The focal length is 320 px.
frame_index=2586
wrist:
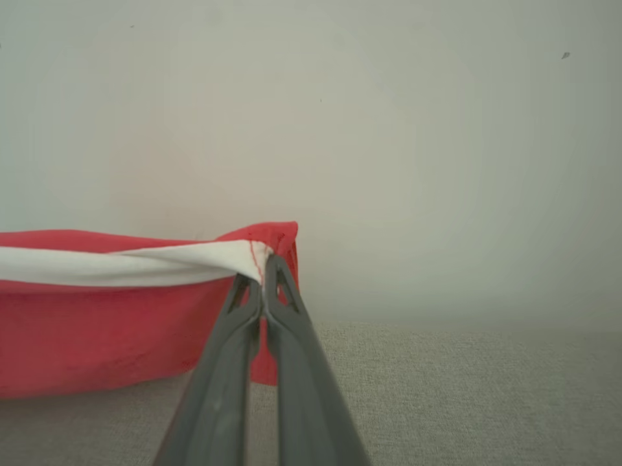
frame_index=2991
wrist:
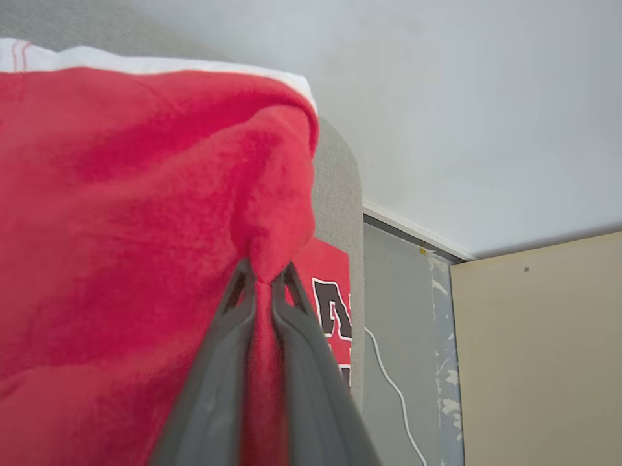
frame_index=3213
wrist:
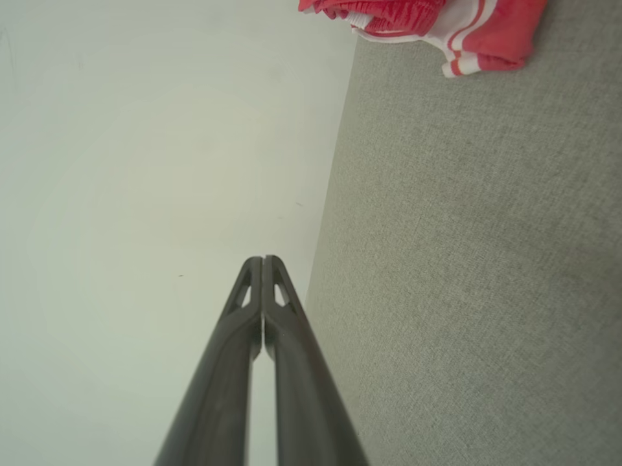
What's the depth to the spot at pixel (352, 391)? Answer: 32.7 cm.
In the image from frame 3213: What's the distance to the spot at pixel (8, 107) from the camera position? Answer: 40.0 cm.
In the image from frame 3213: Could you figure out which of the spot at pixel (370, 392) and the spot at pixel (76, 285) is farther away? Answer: The spot at pixel (76, 285).
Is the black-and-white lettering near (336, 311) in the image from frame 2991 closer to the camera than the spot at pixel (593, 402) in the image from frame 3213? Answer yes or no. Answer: No.
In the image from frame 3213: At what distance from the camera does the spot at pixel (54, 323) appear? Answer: 49.4 cm.
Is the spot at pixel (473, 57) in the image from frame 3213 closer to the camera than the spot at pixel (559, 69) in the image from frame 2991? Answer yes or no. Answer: Yes.
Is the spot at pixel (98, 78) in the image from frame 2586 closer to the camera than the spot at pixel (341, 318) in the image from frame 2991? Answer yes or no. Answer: No.
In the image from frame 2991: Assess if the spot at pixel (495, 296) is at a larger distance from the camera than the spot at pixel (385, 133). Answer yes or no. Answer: Yes.
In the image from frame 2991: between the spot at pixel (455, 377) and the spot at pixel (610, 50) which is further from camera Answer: The spot at pixel (455, 377).
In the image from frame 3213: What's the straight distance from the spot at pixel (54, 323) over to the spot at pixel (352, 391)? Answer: 52.4 cm.
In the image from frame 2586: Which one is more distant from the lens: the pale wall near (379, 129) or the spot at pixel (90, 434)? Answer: The pale wall near (379, 129).
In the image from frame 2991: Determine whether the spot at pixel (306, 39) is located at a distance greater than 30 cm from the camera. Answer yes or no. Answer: Yes.
